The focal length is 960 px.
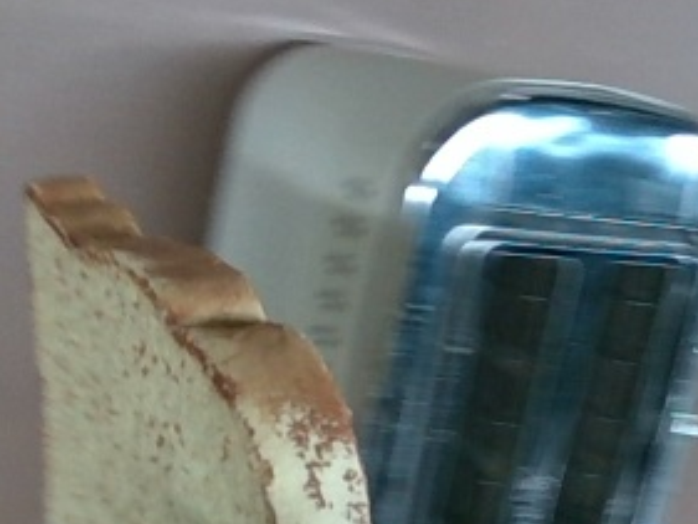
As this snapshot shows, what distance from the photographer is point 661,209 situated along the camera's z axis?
13.40 inches

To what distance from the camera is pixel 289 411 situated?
0.517 feet

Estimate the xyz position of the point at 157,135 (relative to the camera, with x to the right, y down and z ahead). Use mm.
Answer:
(-87, -57, 439)

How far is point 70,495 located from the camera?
209mm

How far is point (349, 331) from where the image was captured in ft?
1.06

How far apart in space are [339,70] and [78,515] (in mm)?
231

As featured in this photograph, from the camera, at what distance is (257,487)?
0.15 m

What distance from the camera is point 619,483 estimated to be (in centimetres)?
38.5

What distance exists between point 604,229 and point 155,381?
201mm

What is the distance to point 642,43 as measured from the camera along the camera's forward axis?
550mm

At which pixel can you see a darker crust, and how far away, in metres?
[199, 284], 0.178 metres

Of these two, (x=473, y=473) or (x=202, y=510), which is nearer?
(x=202, y=510)

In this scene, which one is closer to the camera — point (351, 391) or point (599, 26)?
point (351, 391)

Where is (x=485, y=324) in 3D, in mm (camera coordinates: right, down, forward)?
(46, 21, 323)

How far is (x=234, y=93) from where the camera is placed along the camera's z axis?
450 millimetres

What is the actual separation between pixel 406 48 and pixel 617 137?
0.599 ft

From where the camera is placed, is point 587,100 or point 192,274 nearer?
point 192,274

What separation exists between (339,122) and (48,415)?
175 millimetres
